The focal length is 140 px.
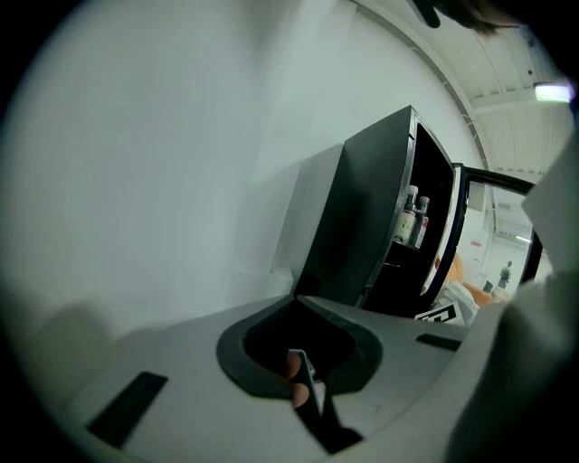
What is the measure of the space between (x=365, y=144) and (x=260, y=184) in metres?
0.40

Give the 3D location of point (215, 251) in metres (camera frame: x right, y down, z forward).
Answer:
(-0.284, 0.084, 0.463)

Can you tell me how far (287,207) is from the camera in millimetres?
499

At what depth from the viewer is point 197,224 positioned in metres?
0.42

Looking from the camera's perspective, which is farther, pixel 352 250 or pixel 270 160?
pixel 270 160

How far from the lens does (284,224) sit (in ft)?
1.92

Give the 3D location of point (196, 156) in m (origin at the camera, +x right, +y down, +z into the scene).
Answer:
(-0.322, -0.244, 0.372)

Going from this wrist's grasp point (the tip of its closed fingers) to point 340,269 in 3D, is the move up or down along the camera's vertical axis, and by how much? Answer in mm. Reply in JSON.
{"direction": "down", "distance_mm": 71}

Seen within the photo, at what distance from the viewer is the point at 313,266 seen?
56.6cm

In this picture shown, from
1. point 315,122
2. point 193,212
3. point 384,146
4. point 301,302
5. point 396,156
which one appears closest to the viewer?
point 301,302

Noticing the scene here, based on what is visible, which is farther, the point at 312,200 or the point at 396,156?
the point at 312,200

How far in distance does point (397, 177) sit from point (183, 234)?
0.68 meters

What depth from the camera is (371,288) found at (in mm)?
300

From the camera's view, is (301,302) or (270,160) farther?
(270,160)

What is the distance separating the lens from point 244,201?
1.488ft

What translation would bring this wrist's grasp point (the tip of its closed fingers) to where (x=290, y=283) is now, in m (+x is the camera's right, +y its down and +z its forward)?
(-0.015, 0.176, 0.441)

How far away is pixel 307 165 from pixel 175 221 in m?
0.56

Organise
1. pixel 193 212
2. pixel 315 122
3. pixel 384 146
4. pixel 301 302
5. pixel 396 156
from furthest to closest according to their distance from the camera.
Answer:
pixel 315 122 > pixel 193 212 > pixel 384 146 > pixel 396 156 > pixel 301 302

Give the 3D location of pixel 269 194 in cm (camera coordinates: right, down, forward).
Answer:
(-8.3, -12.2, 47.2)

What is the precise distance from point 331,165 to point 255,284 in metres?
0.61

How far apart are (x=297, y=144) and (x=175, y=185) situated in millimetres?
458

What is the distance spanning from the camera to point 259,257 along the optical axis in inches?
20.15

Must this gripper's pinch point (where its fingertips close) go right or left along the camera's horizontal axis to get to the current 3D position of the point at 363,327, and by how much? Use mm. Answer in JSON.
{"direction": "right", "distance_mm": 26}

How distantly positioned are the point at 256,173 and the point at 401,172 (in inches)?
16.85

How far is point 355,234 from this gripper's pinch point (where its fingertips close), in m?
0.32

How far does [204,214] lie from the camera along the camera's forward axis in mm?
425

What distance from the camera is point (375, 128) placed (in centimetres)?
35.7
